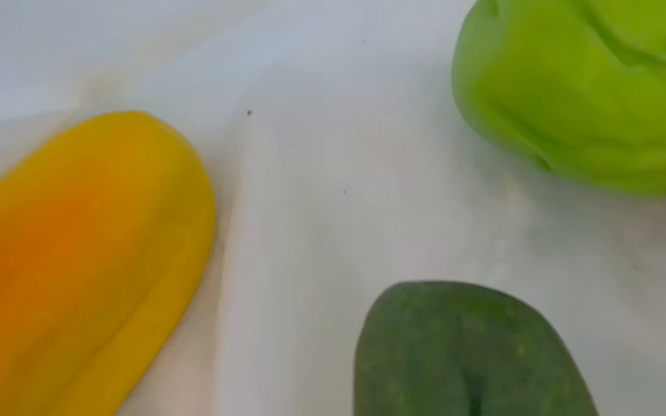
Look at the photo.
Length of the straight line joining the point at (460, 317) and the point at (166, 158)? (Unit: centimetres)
11.4
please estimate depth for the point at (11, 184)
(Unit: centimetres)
18.0
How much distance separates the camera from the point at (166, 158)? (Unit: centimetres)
17.9
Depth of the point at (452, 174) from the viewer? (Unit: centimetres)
17.6
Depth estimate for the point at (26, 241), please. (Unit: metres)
0.170
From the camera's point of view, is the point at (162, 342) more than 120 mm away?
Yes
